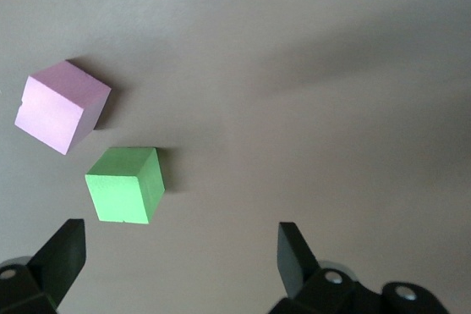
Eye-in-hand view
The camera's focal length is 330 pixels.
Could you estimate how far the green cube is from the camera in centimeters? A rough figure will do. Around 33 cm
To grab the green cube, do I steer left or right? Left
